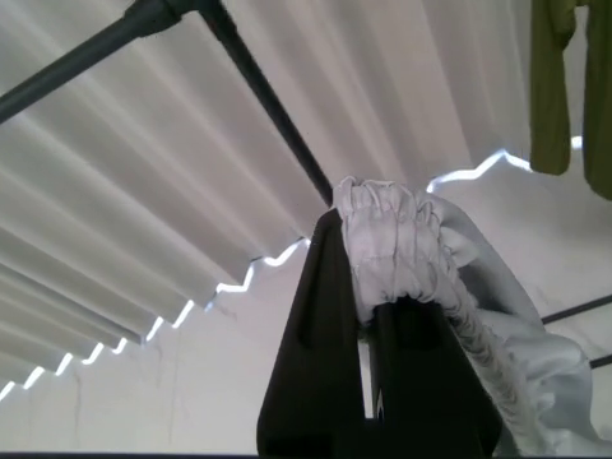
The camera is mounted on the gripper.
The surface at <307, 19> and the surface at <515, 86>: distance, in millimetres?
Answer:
676 mm
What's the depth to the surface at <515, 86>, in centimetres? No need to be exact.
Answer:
125 cm
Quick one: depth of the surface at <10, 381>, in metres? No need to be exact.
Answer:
2.03 m
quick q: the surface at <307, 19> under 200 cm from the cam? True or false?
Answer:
true
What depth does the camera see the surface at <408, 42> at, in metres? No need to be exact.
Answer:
1.15 m
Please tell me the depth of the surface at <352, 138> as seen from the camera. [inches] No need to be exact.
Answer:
54 in
